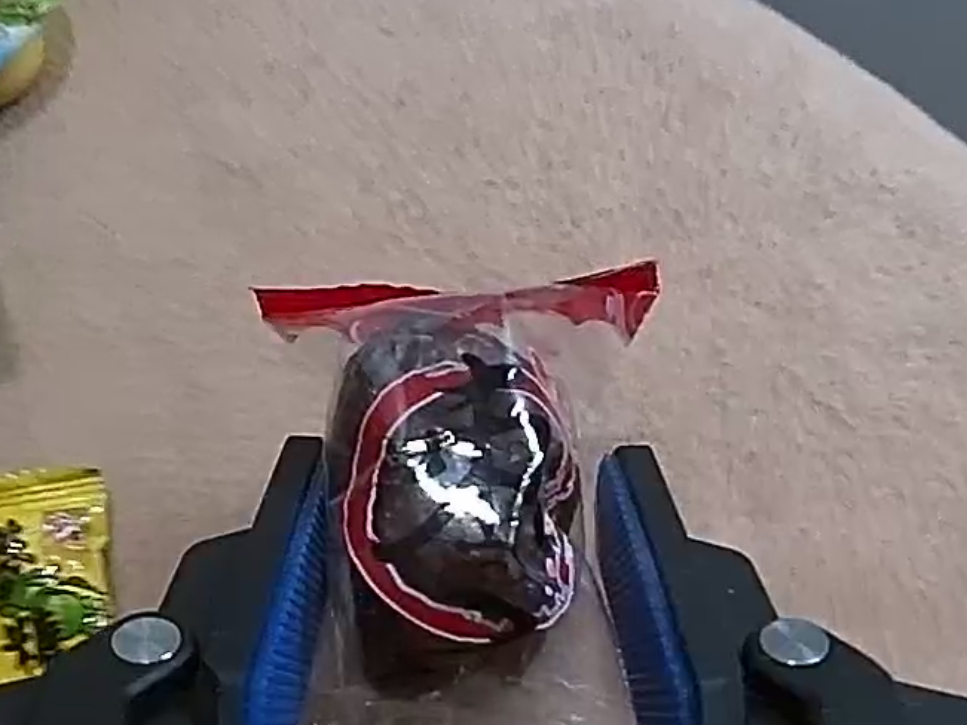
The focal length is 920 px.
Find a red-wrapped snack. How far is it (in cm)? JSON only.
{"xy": [462, 648], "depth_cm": 9.0}
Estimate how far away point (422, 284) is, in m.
0.17
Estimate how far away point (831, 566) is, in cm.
13.0
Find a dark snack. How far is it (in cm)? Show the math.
Pixel: (453, 474)
Endpoints: (336, 511), (578, 467)
Span in the image = √((578 − 336)² + (511 − 467)²) = 246 px
Actual span ≈ 2.7 cm
Distance from the camera = focal length × actual span ÷ span in the image = 920 × 2.7 ÷ 246 = 10.1 cm
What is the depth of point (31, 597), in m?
0.13
